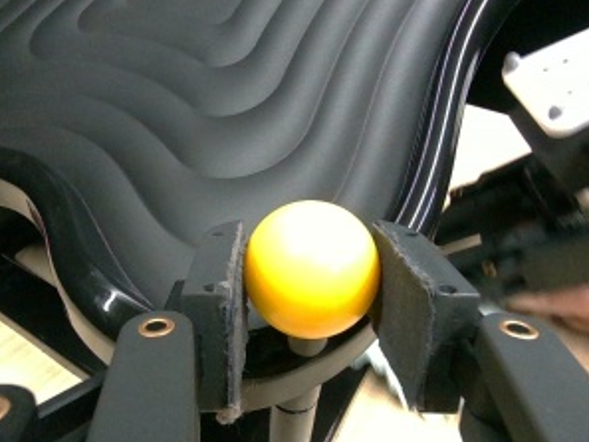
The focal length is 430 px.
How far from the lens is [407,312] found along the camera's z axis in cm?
8.0

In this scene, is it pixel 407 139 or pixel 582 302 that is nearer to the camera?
pixel 407 139

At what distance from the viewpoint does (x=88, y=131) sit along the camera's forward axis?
0.169 metres

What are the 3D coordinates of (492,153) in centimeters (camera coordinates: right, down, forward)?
(18.8, -6.4, 41.9)

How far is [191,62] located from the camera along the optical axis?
188 mm

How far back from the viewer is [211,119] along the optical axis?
0.557 ft

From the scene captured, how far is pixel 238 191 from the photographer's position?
0.154 m

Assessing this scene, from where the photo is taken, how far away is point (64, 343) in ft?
0.728

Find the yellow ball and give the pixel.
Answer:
(312, 268)

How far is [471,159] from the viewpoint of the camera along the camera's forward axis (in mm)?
408

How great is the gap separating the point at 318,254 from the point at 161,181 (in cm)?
8.7

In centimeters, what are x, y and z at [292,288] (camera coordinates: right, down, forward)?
(-0.1, 1.4, 8.7)

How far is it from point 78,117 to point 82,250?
79 mm

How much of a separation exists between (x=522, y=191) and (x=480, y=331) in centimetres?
17.2

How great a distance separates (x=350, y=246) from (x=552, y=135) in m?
0.116

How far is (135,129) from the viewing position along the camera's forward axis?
0.168 meters

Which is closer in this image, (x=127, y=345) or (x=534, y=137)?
(x=127, y=345)

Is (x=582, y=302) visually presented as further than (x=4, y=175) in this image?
Yes
